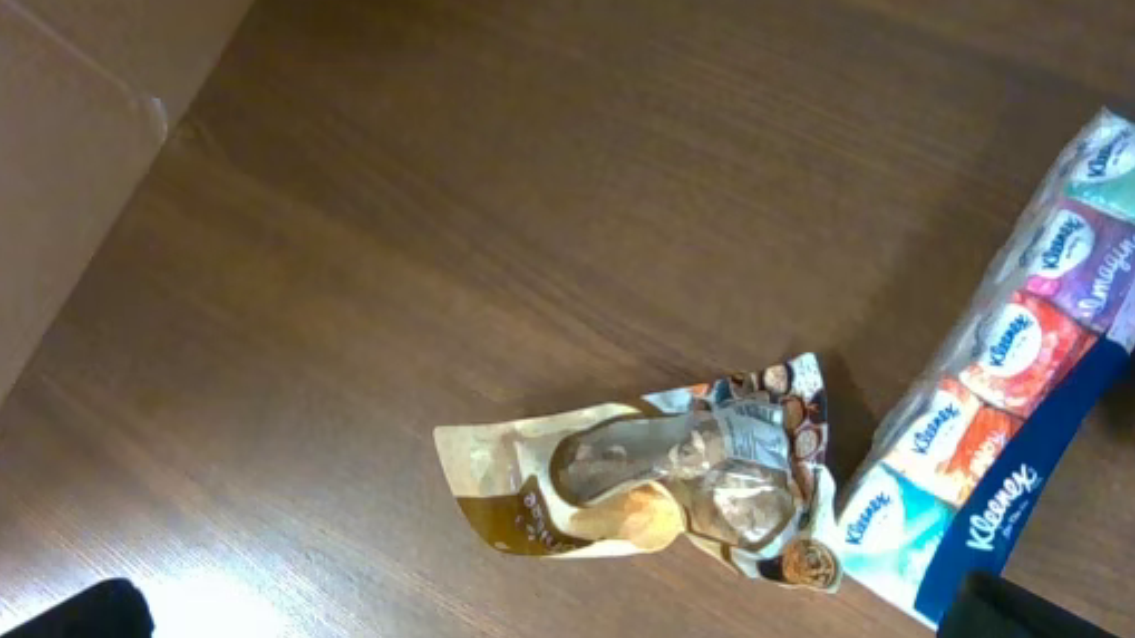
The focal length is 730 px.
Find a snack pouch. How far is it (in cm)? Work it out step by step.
Position in the image: (600, 480)
Edges: (482, 539), (825, 470)
Size in the image = √((825 − 482)² + (539 − 470)²) = 350 px
Real size ≈ 18.0 cm
Distance = focal length × real size / size in the image = 730 × 18.0 / 350 = 37.5 cm
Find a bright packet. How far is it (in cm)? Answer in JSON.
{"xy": [1124, 217], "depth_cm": 34.7}
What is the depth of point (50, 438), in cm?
51.3
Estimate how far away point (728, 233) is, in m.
0.45
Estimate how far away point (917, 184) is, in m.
0.43
